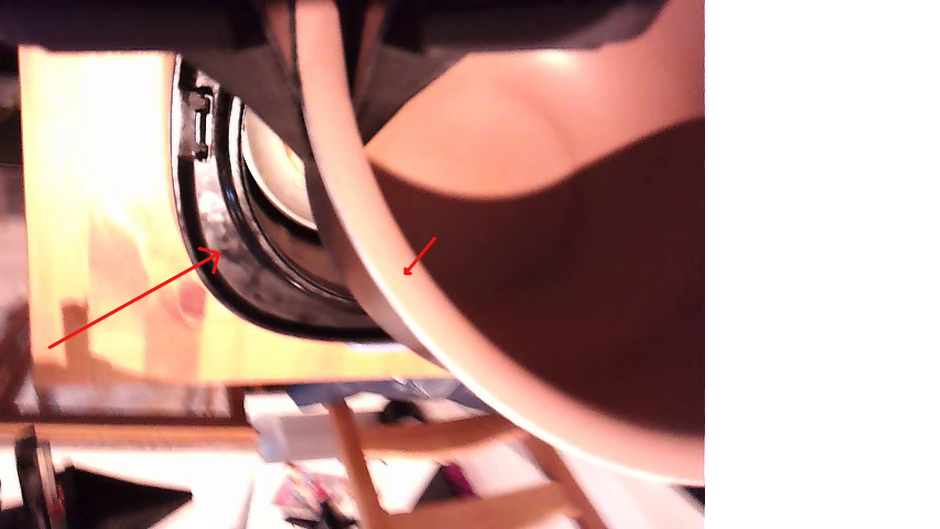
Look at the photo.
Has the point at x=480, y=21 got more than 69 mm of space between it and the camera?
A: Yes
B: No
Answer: B
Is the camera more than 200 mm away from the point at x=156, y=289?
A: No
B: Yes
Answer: B
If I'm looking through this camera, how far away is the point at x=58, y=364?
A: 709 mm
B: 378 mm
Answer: B
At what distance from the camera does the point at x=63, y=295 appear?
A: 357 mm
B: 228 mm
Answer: A
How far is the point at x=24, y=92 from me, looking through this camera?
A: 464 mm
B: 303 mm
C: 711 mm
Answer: B
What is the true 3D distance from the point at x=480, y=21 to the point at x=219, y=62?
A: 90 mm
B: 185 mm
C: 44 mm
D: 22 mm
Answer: C
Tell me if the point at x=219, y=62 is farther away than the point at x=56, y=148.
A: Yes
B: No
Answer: B
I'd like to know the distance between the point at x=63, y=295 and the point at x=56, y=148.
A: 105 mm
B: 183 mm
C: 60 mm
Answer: A
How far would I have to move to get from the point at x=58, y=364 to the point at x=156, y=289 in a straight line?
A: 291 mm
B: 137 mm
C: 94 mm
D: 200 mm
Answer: C
